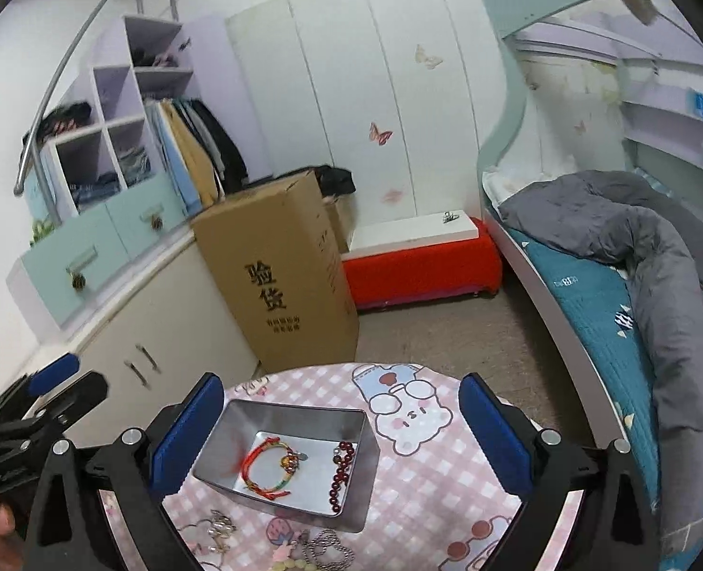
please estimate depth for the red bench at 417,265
approx. 1.36 m
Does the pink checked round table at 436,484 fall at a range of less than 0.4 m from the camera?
yes
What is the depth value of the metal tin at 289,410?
approx. 0.25 m
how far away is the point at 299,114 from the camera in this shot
approx. 1.36 m
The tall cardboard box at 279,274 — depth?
approx. 1.06 m
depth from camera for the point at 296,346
approx. 1.24 m
